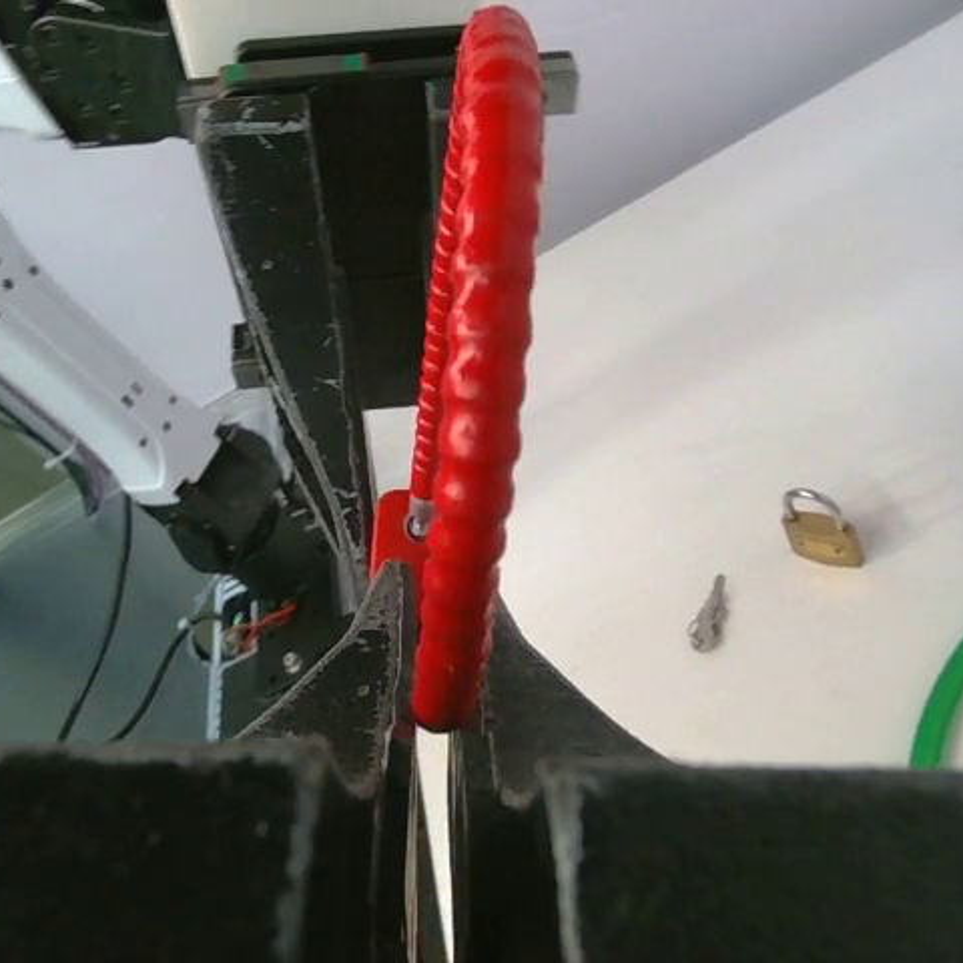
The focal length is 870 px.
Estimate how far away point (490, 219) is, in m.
0.077
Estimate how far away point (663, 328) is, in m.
0.649
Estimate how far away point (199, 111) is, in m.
0.160
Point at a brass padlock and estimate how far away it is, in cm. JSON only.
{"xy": [821, 532], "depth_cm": 44.9}
